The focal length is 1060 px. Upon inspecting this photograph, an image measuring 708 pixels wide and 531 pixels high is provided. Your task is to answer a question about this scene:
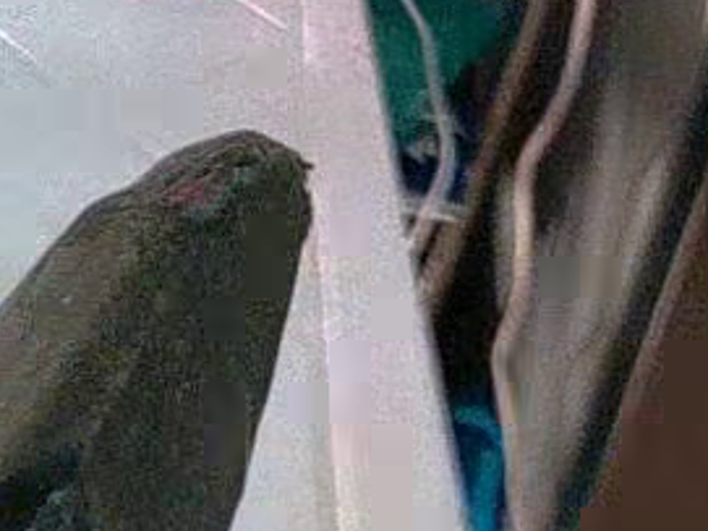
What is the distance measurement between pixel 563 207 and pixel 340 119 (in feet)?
1.649

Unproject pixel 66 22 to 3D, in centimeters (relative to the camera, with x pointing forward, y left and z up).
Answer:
(40.7, 10.6, 9.2)

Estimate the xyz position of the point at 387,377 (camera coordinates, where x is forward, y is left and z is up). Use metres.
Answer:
(0.276, -0.009, -0.028)

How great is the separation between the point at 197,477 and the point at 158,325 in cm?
1.4

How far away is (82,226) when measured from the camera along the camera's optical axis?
8.4 cm

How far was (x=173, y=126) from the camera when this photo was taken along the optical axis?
1.177ft

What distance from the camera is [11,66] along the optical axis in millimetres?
370

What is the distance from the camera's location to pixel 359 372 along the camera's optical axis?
27.4 centimetres

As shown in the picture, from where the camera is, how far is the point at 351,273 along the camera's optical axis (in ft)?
1.019

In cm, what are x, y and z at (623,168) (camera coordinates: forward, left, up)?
(75.0, -19.6, 7.0)

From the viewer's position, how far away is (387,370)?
0.911 feet

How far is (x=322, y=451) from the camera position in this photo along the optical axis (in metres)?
0.250

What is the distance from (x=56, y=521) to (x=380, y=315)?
0.234m

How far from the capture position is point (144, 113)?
1.185ft

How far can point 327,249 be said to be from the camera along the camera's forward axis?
318mm

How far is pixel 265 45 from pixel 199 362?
14.22 inches
